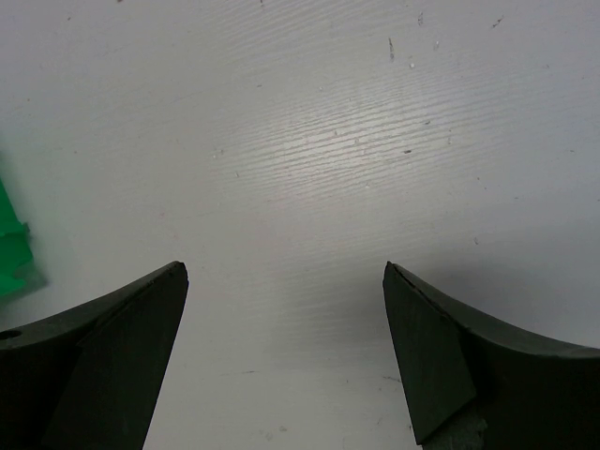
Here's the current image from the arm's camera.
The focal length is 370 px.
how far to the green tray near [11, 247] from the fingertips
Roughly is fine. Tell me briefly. From the end effector fingertips to the green tray near [11, 247] it is 33 cm.
